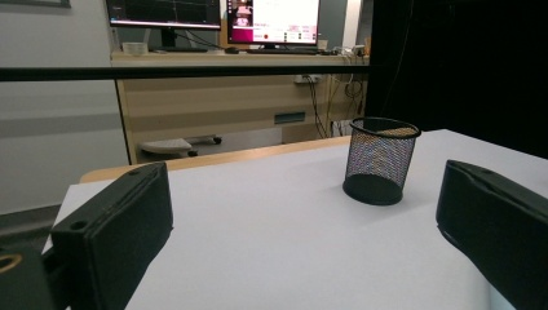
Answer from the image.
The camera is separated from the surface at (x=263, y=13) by 172cm.
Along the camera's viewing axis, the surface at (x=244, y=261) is 27cm out.
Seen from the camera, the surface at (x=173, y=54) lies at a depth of 133cm.
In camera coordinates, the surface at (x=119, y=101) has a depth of 127cm.
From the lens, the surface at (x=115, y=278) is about 6cm away.
